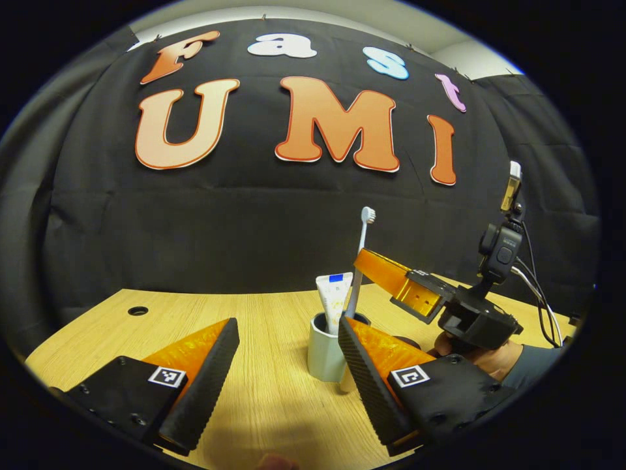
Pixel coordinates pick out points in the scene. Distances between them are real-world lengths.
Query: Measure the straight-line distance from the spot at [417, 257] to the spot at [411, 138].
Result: 46.7cm.
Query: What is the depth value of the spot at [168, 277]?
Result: 48.5cm.
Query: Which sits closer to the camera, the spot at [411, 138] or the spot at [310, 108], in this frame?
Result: The spot at [310, 108].
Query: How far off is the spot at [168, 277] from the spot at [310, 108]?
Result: 68.4cm.
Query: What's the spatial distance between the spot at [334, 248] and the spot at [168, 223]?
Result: 47.0cm.
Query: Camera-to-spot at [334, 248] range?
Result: 59.7cm.
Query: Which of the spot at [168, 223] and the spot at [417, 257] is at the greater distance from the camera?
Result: The spot at [417, 257].
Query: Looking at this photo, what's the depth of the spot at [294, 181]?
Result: 52.8cm.
